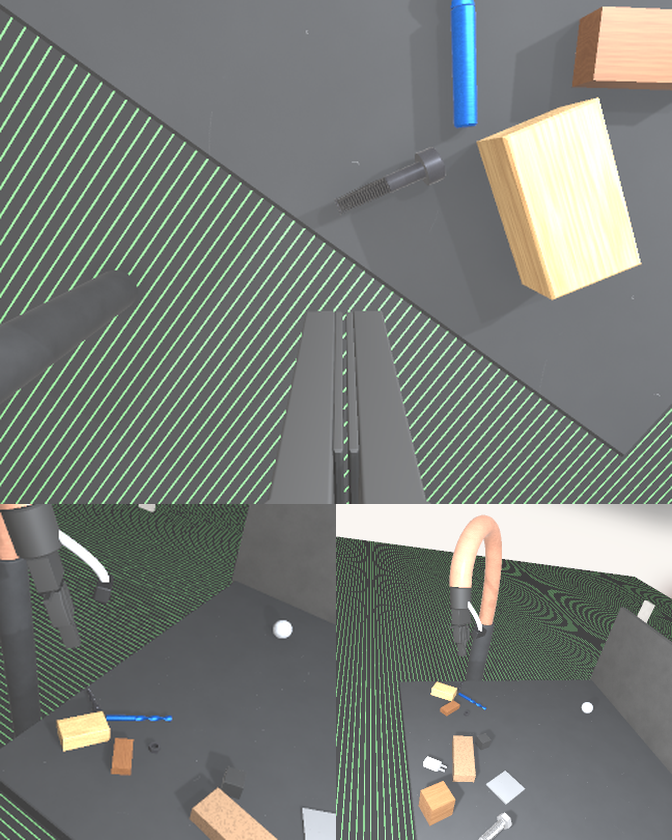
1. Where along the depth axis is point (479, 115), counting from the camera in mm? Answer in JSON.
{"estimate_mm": 190}
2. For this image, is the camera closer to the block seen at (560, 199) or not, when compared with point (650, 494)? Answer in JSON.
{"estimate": true}
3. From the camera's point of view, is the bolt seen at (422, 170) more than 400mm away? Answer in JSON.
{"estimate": false}
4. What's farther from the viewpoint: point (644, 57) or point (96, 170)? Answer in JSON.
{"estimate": "point (96, 170)"}
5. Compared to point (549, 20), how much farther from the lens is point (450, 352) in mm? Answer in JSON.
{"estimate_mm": 819}
